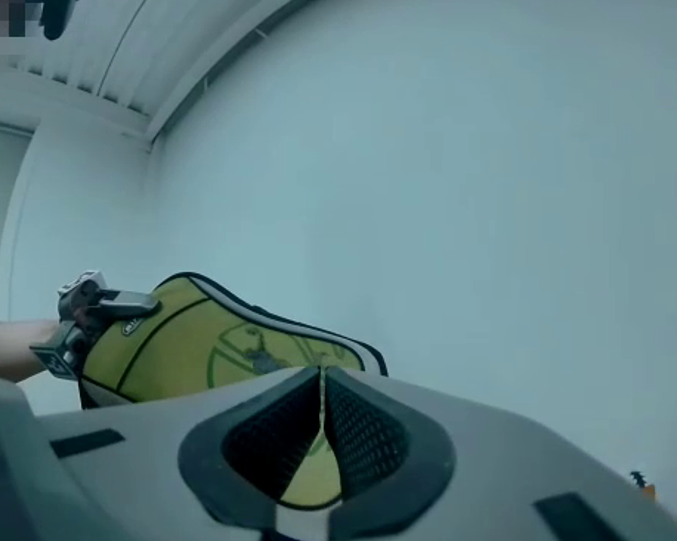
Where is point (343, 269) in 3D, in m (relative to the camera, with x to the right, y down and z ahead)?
(0.014, -0.002, 0.580)

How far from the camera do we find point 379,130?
0.57 metres

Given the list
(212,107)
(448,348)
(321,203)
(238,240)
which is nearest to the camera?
(448,348)

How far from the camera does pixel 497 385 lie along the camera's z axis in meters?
0.39

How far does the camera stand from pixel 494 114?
0.43m

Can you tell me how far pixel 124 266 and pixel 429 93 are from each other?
6.250 feet

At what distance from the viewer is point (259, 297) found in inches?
27.81

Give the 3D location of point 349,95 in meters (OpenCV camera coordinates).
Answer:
(0.043, -0.582, 0.632)

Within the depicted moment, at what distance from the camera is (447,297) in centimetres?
46.0

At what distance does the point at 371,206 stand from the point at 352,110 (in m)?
0.35

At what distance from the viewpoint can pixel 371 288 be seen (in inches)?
21.25

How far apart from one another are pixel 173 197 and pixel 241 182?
2.313ft

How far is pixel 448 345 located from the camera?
446 millimetres

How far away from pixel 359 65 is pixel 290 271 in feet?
2.48

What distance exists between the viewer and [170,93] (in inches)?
42.46

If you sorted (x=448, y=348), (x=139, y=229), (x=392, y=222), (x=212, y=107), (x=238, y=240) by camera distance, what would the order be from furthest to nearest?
(x=139, y=229) > (x=212, y=107) > (x=238, y=240) > (x=392, y=222) > (x=448, y=348)

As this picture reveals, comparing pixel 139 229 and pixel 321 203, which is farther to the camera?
pixel 139 229

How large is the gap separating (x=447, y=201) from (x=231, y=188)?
2.705 feet

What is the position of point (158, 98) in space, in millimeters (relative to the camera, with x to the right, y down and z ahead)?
(-1400, -1364, 1189)

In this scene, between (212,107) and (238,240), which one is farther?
(212,107)

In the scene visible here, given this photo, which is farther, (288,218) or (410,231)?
(288,218)

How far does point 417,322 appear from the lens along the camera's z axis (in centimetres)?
48.2

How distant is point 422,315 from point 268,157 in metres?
0.76
